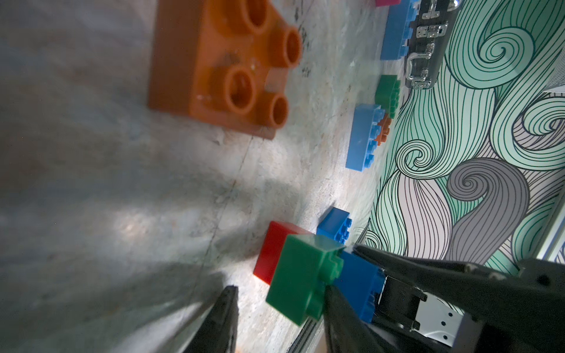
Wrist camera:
I need the offset from my fingertips to the green brick located at (387,96) along my own left/right, up/down and forward/back axes. (in centimeters)
To touch the green brick located at (387,96), the robot must shift its gripper 14.6 cm right, 6.2 cm up and 22.2 cm forward.
